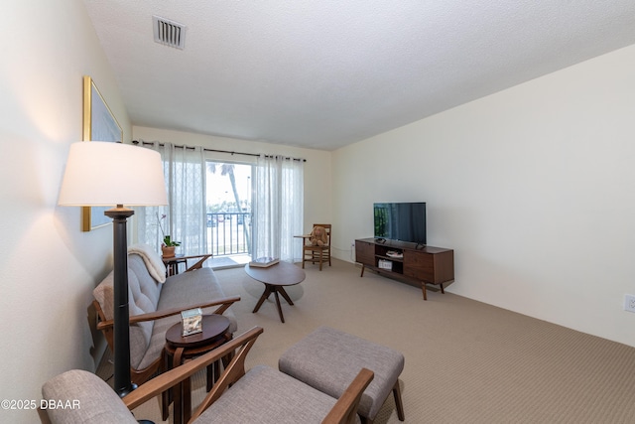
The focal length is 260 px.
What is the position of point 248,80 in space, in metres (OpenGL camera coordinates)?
(-0.69, 1.32, -2.57)

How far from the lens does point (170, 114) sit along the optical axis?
137 inches

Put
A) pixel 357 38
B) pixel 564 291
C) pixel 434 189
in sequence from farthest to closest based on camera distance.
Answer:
pixel 434 189 → pixel 564 291 → pixel 357 38

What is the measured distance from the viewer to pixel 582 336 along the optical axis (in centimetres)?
230

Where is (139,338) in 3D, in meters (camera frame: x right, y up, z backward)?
(-1.03, -0.73, -1.48)

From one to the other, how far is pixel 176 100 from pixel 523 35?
3422mm

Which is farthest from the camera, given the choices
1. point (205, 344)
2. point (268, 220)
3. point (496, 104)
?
point (268, 220)

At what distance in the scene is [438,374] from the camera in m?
1.81

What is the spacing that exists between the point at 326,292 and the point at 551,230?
2565mm

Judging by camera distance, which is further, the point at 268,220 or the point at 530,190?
the point at 268,220

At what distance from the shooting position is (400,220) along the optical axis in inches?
149

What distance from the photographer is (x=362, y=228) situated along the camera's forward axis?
16.2 feet

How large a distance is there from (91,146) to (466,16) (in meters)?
2.31

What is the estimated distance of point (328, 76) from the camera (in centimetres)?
250

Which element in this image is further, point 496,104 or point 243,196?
point 243,196

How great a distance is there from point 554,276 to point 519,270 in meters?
0.29

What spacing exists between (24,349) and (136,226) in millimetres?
3471

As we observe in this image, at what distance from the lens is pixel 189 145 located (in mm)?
4305

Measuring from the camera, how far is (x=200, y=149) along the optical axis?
434 cm

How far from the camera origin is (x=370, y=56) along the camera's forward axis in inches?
85.1

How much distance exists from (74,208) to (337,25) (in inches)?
78.8

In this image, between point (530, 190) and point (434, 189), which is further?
point (434, 189)

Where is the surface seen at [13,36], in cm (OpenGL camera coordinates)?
(-101, 59, -85)
